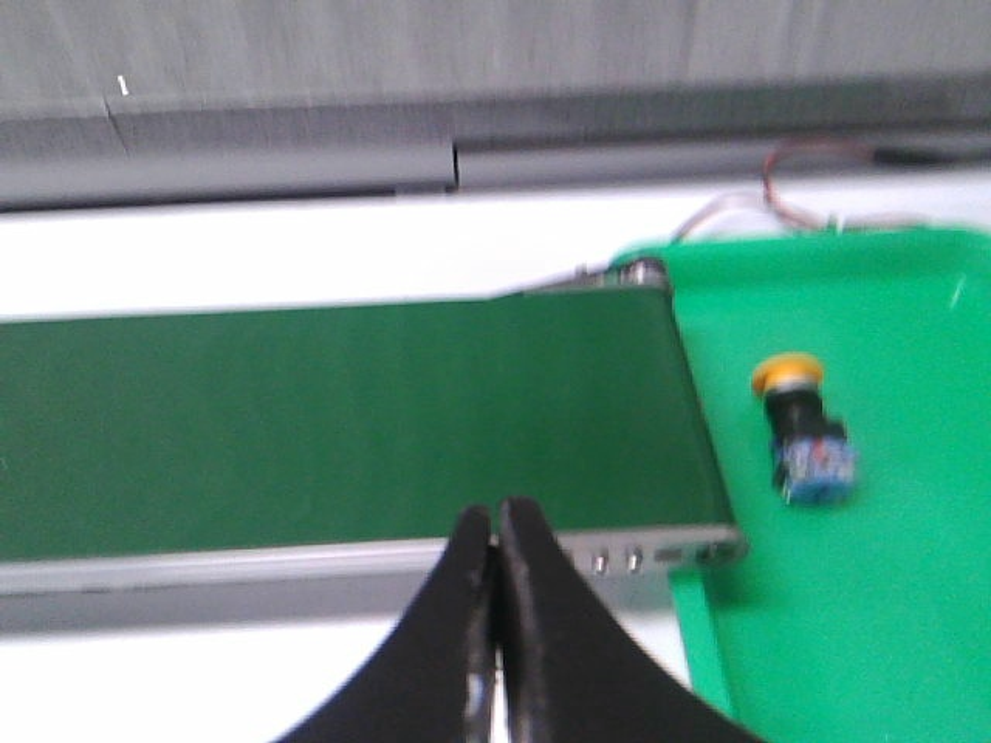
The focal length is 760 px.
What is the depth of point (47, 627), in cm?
35.4
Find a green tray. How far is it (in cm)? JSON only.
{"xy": [869, 621], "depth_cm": 34.3}
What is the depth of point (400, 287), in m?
0.506
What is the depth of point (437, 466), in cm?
33.0
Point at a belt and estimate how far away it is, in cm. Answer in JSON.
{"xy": [342, 420], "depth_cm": 34.9}
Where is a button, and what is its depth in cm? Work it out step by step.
Pixel: (804, 426)
Edges: (790, 354), (822, 505)
Apparent span = sqrt((822 - 790)**2 + (505 - 354)**2) = 154 px
Real span ~ 8.0 cm
Distance = focal length * real span / apparent span = 760 * 8.0 / 154 = 39.5 cm
